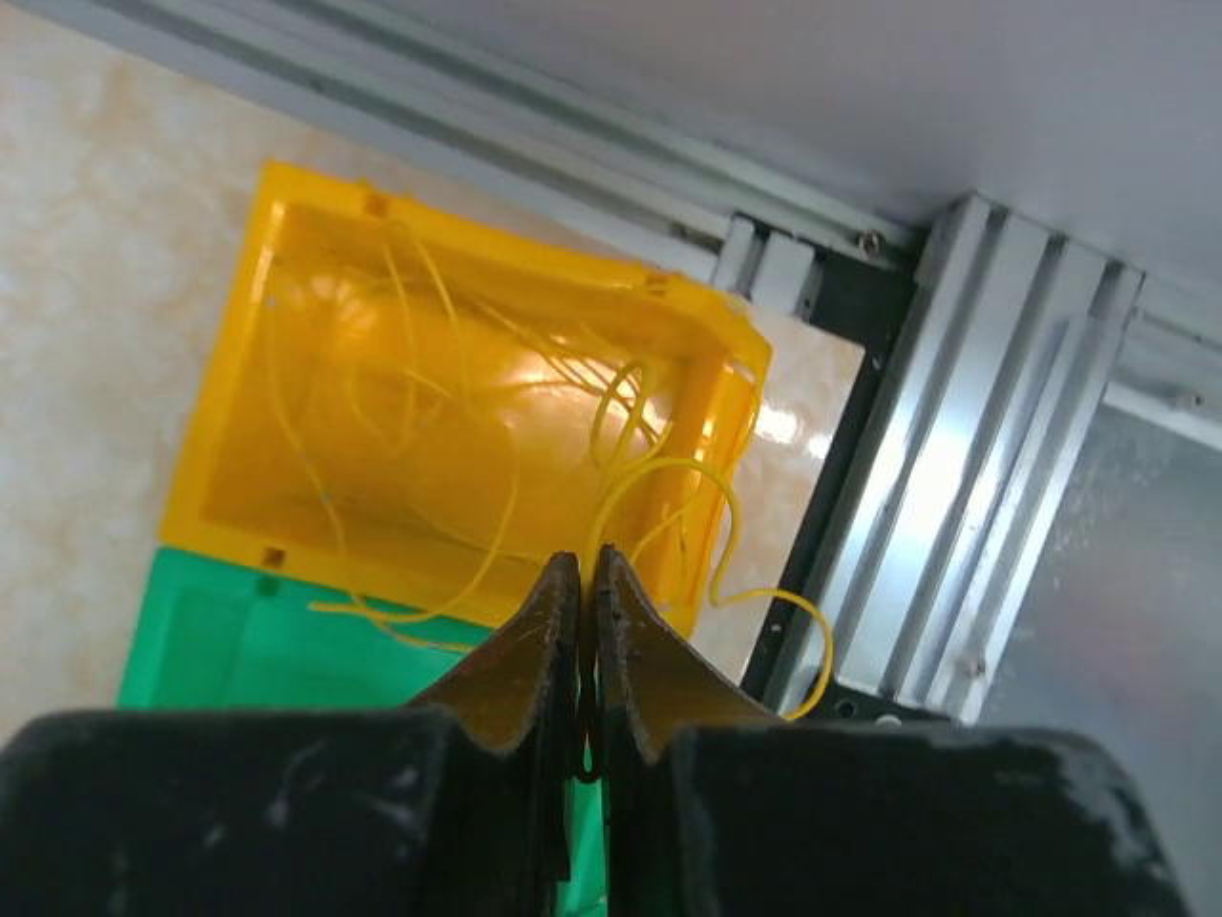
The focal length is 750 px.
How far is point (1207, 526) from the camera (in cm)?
34.2
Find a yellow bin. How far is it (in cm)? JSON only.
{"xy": [434, 386], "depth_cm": 29.9}
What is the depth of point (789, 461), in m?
0.323
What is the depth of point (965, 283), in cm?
32.6
